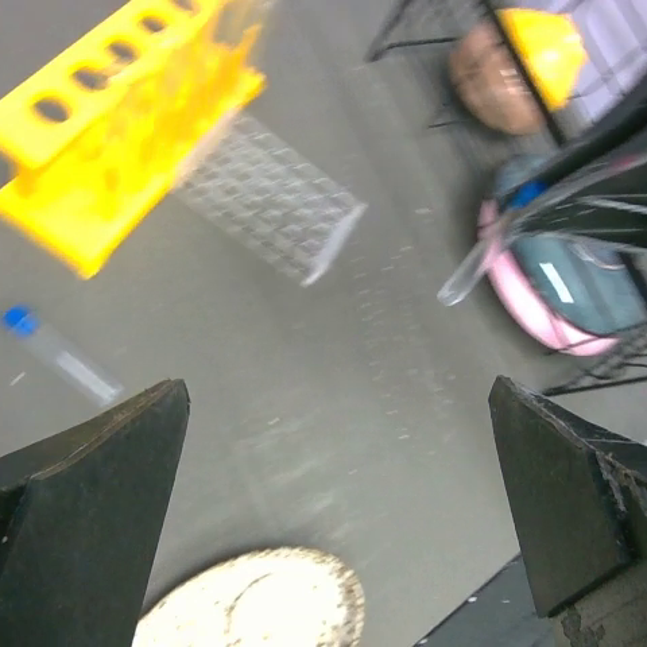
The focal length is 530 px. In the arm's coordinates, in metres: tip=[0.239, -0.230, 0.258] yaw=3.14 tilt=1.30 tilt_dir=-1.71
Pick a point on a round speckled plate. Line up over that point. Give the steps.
Round speckled plate: pixel (276, 596)
Going straight down, the gripper lands at: (185, 478)
Offset right in the picture ≈ 0.067 m
Offset up in the picture ≈ -0.073 m
Picture right, in the arm's axes = (cos(yaw), sin(yaw)) = (cos(3.14), sin(3.14)) = (-1.000, 0.002)
Picture up, in the arm's axes = (-sin(yaw), cos(yaw)) = (-0.002, -1.000)
Move = offset right · picture right + offset up · picture up = 0.067 · (-1.000, 0.002) + (-0.073) · (-0.002, -1.000) = (-0.067, 0.073) m
Goal = tip + move = (0.239, -0.230) + (-0.067, 0.073) = (0.172, -0.157) m
Distance to move = √((-0.067)² + 0.073²) = 0.099 m
Lined up before the move (within 0.02 m)? 0.099 ≥ 0.02, so no
